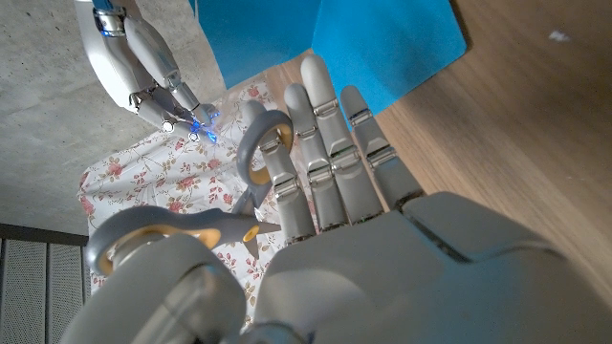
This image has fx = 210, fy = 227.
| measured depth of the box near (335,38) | 25.2 cm. |
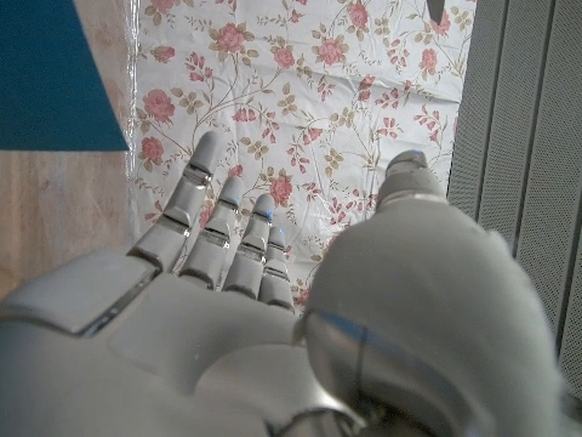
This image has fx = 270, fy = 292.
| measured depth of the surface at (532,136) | 130.7 cm. |
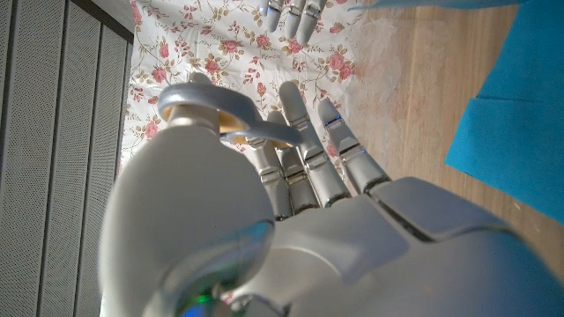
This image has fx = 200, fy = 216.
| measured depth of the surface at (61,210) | 117.7 cm. |
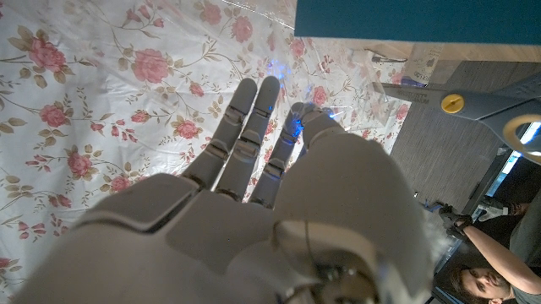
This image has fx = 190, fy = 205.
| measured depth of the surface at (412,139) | 165.5 cm. |
